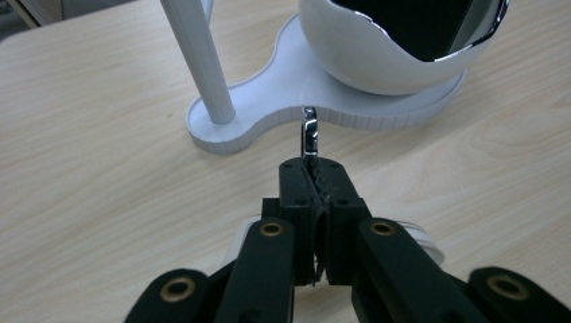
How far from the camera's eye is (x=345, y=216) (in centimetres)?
7.9

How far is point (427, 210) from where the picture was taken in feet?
0.63

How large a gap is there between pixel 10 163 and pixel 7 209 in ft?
0.14

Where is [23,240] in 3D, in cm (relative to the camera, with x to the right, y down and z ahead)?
(-18.1, 5.4, 20.0)

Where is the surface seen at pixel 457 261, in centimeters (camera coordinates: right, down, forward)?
(10.4, 6.0, 17.5)

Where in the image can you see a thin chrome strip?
(310, 132)

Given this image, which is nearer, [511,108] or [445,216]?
[445,216]

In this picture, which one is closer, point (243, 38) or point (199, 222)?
point (199, 222)

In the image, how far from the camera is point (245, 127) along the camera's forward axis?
0.719 feet

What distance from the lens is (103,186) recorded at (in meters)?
0.22

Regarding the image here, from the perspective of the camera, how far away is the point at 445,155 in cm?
21.2

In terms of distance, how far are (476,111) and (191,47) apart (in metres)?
0.21

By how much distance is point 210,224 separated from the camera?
19.8 cm

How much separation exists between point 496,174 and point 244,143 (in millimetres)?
180

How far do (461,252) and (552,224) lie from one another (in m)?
0.06

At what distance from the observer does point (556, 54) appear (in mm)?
252

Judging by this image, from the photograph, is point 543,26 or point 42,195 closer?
point 42,195

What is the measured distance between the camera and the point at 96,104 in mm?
261
